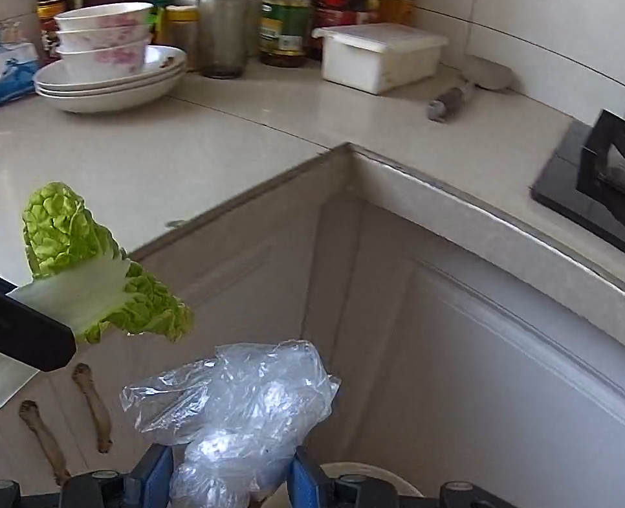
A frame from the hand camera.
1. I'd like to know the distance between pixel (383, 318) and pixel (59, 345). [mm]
About 503 mm.
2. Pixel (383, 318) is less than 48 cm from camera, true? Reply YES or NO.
NO.
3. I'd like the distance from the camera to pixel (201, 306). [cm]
About 48 cm.
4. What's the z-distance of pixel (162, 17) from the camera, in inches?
About 23 in.
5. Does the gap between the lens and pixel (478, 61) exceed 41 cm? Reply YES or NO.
YES.
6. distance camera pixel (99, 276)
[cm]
About 16 cm.
